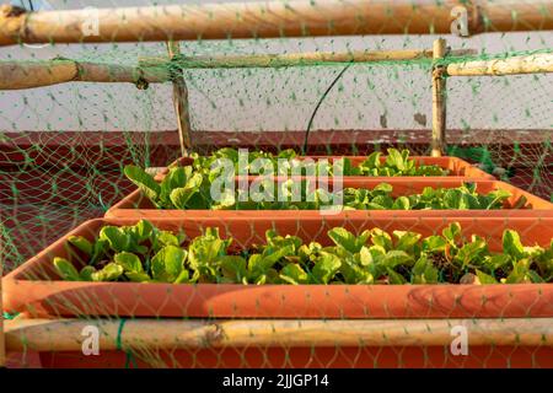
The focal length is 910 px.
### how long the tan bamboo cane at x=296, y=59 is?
0.81 m.

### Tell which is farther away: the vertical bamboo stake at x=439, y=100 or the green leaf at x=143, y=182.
The vertical bamboo stake.

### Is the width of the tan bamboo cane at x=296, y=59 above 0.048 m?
No.

